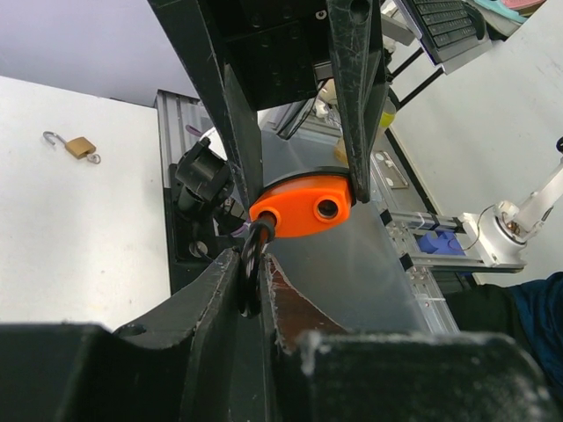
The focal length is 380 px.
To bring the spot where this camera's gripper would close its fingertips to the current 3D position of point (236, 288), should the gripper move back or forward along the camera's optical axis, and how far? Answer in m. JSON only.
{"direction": "back", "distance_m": 0.021}

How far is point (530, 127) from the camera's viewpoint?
2.107 metres

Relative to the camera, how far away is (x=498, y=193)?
87.18 inches

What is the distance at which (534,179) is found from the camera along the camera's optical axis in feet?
6.776

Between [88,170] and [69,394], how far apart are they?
0.648 metres

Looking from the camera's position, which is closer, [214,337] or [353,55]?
[214,337]

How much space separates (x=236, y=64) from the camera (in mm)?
198

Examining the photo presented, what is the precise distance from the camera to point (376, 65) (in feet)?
0.631

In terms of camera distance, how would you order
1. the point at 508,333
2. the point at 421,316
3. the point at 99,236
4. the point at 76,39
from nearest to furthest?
the point at 99,236 < the point at 76,39 < the point at 421,316 < the point at 508,333

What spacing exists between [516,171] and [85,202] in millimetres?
2245

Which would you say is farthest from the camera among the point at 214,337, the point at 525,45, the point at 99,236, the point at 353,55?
the point at 525,45

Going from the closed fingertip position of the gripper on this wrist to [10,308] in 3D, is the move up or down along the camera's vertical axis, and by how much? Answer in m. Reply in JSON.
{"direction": "down", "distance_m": 0.098}

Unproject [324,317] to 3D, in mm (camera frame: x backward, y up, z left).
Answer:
(-85, -24, -9)

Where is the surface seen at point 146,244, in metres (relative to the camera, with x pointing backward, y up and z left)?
(-0.573, -0.052, 0.207)

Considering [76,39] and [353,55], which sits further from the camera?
[76,39]

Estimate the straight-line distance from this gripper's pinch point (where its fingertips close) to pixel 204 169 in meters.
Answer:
0.406

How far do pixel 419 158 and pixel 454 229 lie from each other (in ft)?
6.002

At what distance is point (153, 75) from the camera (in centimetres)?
75.8

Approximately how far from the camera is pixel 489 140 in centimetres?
228.8

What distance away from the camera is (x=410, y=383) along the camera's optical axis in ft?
0.102

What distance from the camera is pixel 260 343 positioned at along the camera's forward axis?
562 millimetres

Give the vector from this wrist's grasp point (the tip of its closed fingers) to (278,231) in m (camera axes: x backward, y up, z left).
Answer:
(-0.018, 0.010, -0.011)

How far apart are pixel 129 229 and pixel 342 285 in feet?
1.296

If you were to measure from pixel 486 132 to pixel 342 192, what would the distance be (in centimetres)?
250.0

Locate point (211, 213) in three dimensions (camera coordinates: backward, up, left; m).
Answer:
(-0.633, -0.004, 0.118)

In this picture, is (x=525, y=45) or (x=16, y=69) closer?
(x=16, y=69)

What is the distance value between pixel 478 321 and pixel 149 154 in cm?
85.0
